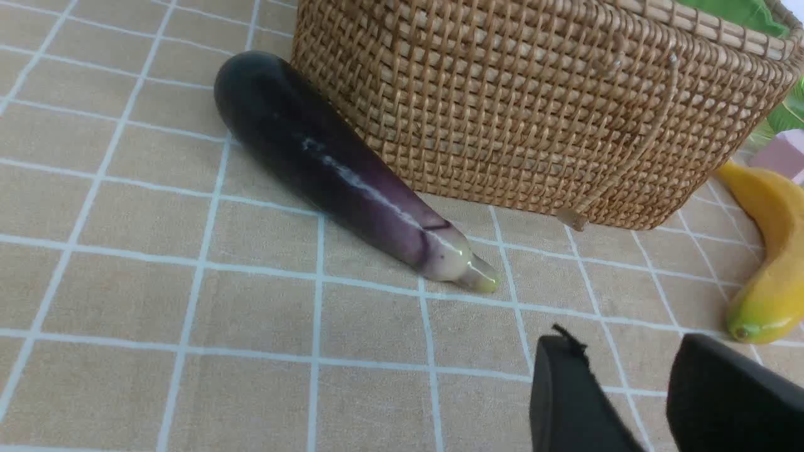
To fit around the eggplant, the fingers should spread 37 millimeters.
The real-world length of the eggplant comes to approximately 150 millimeters.
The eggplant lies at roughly 255 millimeters from the camera.
